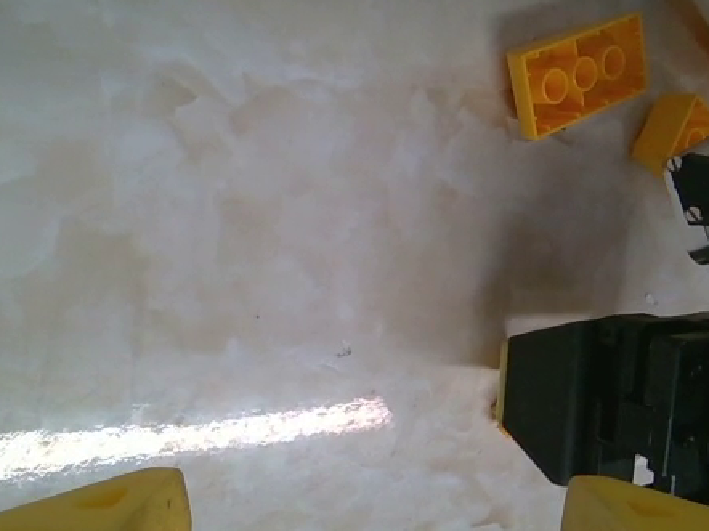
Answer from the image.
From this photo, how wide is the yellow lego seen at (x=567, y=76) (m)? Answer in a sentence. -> The physical width of the yellow lego seen at (x=567, y=76) comes out to 0.031 m.
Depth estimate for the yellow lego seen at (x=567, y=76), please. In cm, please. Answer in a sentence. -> From where the picture was taken, the yellow lego seen at (x=567, y=76) is about 24.0 cm away.
